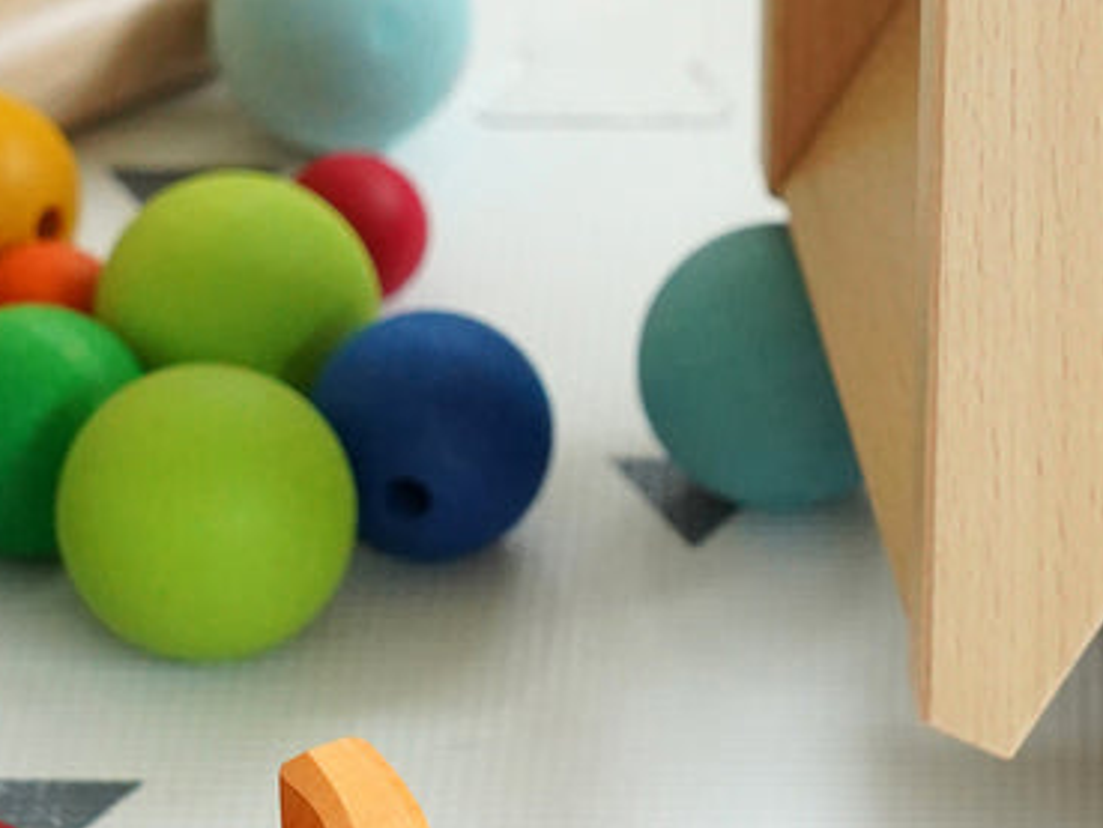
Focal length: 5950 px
How much is the width of the green wooden ball @ (207, 512)? Roughly is fine. Write numbers in words.

One inch.

Depth to the green wooden ball @ (207, 512), please. Roughly is fine. Write numbers in words.

Twenty-three inches.

